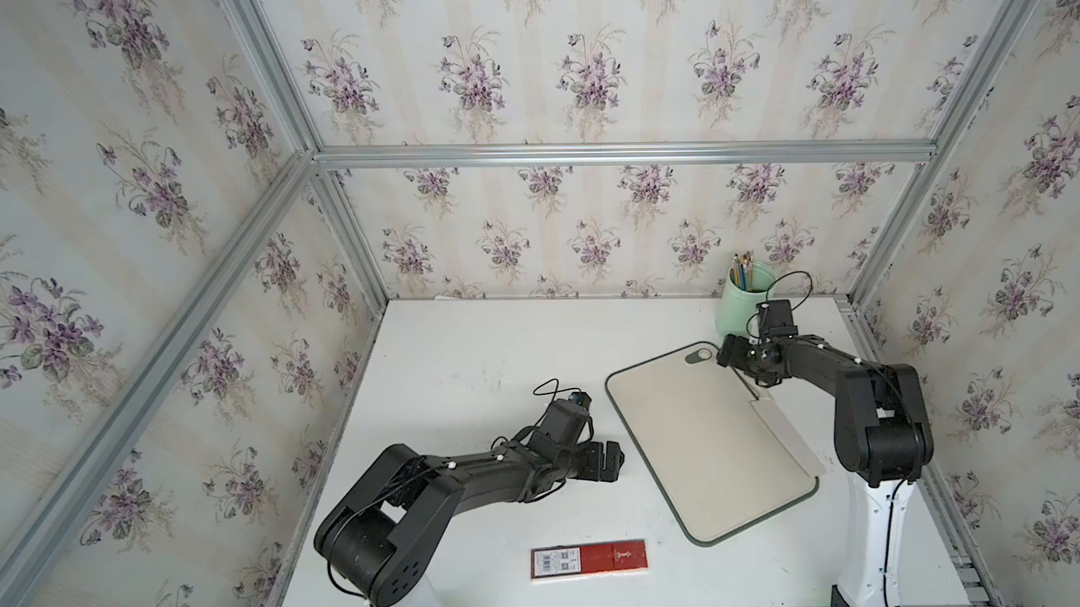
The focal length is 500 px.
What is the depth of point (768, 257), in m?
1.197
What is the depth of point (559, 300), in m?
1.262
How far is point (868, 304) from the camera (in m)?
1.250
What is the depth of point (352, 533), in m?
0.467
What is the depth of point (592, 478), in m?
0.829
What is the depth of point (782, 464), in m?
0.946
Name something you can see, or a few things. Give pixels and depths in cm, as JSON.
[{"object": "utensils in cup", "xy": [742, 265], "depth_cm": 104.9}, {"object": "red flat box", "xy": [576, 559], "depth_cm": 82.3}]
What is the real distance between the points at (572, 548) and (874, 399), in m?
0.519
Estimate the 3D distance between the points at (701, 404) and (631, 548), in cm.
32.7
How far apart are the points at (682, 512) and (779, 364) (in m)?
0.311
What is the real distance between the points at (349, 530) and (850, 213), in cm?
111.1
